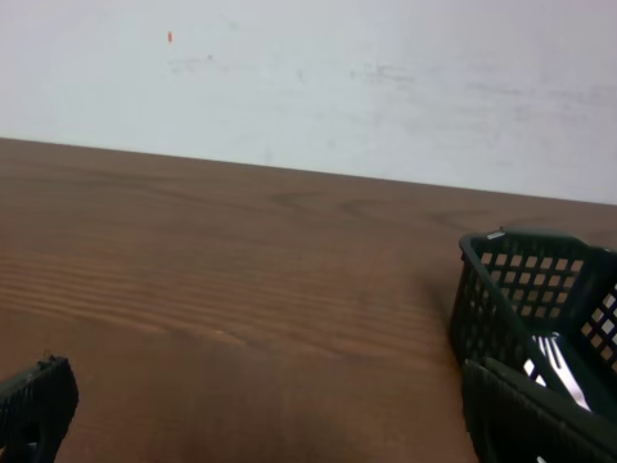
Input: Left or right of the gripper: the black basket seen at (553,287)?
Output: right
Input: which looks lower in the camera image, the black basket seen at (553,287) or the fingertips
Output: the fingertips
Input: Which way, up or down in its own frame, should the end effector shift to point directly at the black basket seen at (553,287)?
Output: down
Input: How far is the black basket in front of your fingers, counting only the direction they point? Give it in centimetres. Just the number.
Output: 21
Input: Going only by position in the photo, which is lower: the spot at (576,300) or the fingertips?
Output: the fingertips
